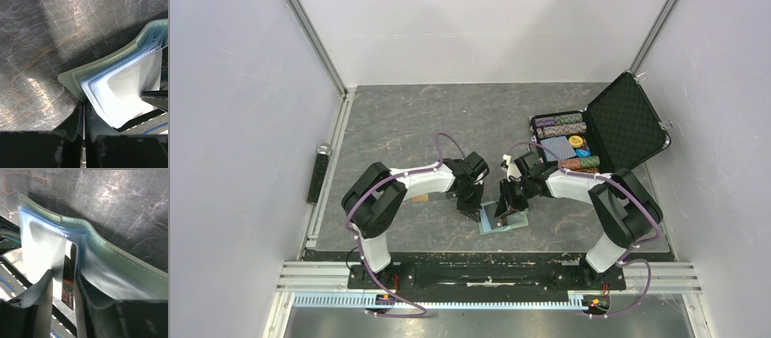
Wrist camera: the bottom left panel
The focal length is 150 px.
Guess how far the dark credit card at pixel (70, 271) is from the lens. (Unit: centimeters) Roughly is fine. 14
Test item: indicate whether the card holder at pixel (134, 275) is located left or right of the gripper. right
